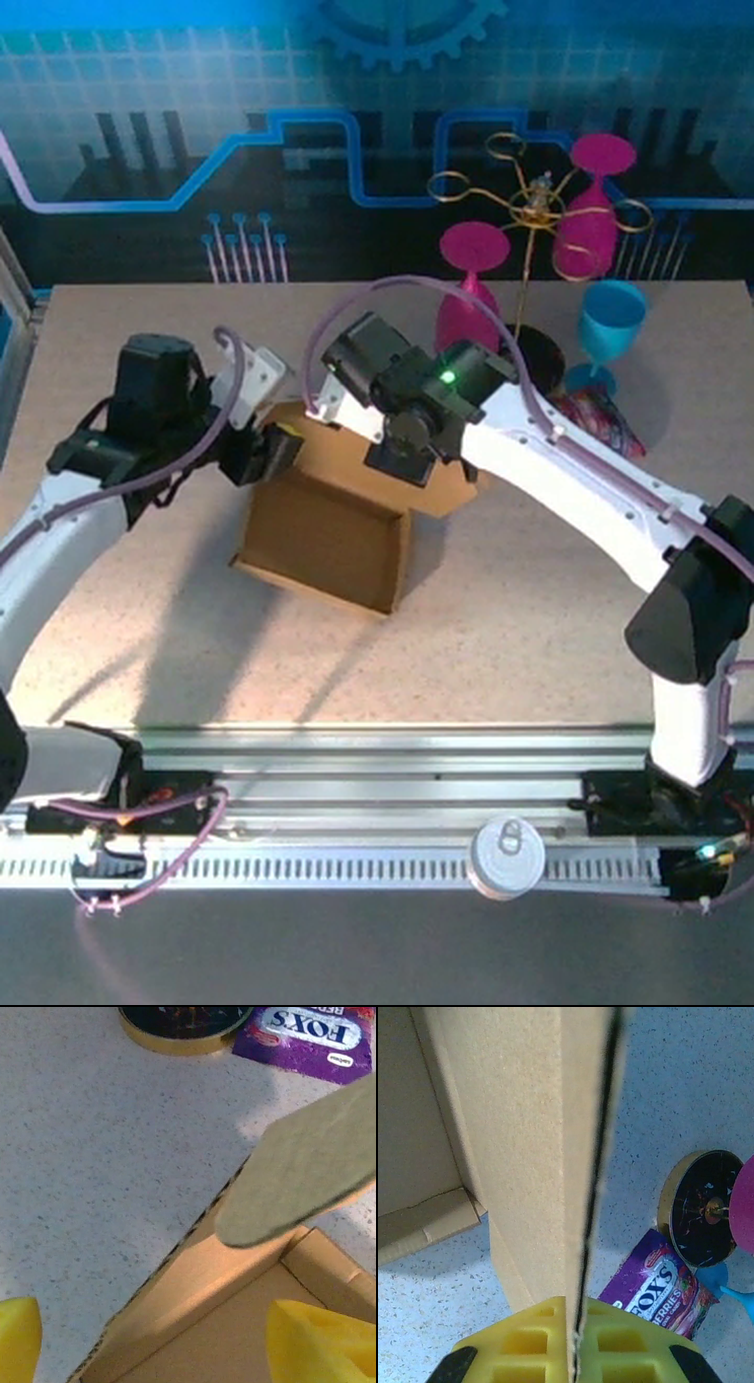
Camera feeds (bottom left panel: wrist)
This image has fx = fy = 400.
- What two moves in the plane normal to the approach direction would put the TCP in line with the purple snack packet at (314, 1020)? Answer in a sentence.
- Move the gripper 161 mm to the right and 34 mm up.
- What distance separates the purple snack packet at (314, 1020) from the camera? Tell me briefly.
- 394 mm or so.
